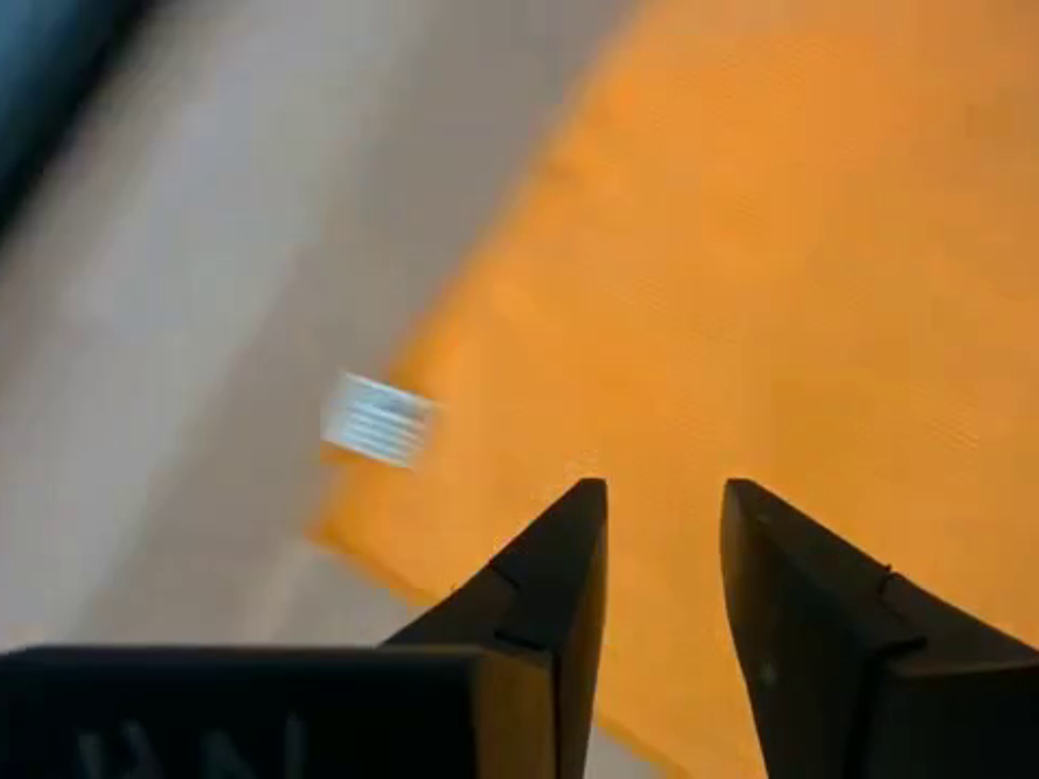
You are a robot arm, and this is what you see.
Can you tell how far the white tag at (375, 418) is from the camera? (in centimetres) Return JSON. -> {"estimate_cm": 20.9}
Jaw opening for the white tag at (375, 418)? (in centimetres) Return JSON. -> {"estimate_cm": 2.2}
